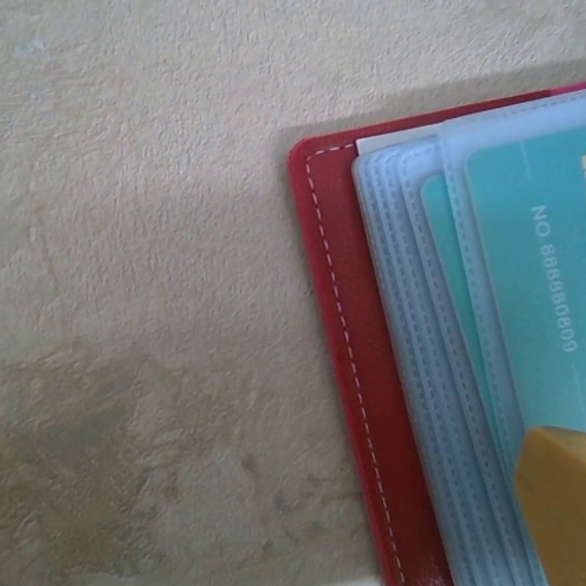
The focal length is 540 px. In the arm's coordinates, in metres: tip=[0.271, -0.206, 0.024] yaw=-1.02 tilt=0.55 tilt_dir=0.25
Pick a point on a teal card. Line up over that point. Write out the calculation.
Teal card: pixel (581, 293)
Going straight down, the gripper lands at: (236, 443)
Gap right in the image ≈ 0.061 m
Gap up in the image ≈ 0.029 m
Image right, in the arm's axes = (cos(yaw), sin(yaw)) = (cos(-1.02), sin(-1.02)) = (0.523, -0.852)
Image up, in the arm's axes = (-sin(yaw), cos(yaw)) = (0.852, 0.523)
Move = gap right · image right + gap up · image up = 0.061 · (0.523, -0.852) + 0.029 · (0.852, 0.523) = (0.057, -0.037) m
Target = tip + move = (0.271, -0.206) + (0.057, -0.037) = (0.328, -0.243) m
Distance to move = √(0.057² + (-0.037)²) = 0.068 m
Lined up to begin with (within 0.02 m)? 0.068 ≥ 0.02, so no
